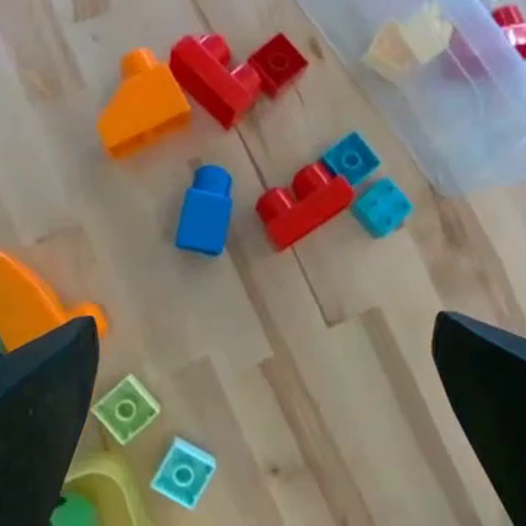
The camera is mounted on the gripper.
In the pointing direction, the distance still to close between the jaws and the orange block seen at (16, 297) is 18cm.
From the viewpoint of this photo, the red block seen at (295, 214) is 32cm away.
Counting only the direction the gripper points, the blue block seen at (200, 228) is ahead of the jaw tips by 21cm.
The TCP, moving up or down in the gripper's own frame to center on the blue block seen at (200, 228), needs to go 4cm down.
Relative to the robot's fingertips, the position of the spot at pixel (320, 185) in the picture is higher.
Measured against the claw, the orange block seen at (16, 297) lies left.
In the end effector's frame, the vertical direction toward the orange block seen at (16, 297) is down.
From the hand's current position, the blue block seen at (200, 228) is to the left.
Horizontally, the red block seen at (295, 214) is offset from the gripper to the right.
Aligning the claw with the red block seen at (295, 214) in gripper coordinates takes 3cm right and 3cm down.
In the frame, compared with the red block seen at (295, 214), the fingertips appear lower.
